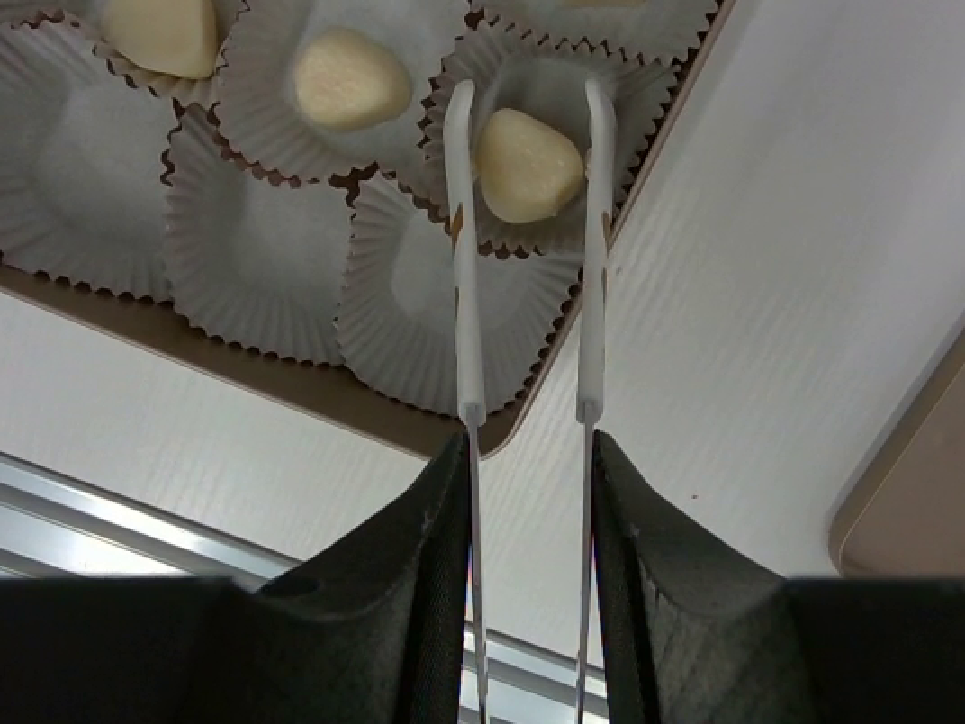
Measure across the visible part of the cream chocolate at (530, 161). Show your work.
Real size ~ 2.9 cm
Edges: (502, 218), (548, 126)
Size in the image = sqrt((548 - 502)**2 + (218 - 126)**2) = 103 px
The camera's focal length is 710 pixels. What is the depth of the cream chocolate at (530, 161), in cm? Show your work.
Distance from the camera = focal length * real size / size in the image = 710 * 2.9 / 103 = 20.0 cm
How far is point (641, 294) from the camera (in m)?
0.25
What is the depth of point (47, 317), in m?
0.25
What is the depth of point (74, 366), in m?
0.25
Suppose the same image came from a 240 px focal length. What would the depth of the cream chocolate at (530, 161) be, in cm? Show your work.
Distance from the camera = focal length * real size / size in the image = 240 * 2.9 / 103 = 6.8 cm
